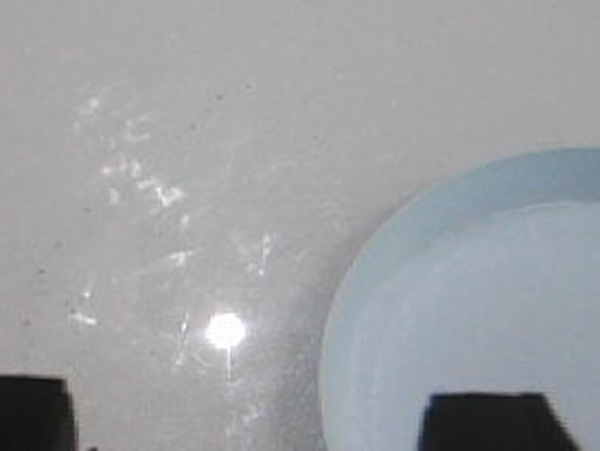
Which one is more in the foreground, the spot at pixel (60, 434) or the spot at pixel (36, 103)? The spot at pixel (60, 434)
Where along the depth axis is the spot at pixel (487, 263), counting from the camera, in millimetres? 369 millimeters
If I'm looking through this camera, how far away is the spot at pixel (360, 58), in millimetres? 427 millimeters
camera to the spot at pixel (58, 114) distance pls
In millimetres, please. 413 millimeters
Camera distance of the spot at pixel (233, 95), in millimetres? 417 millimeters
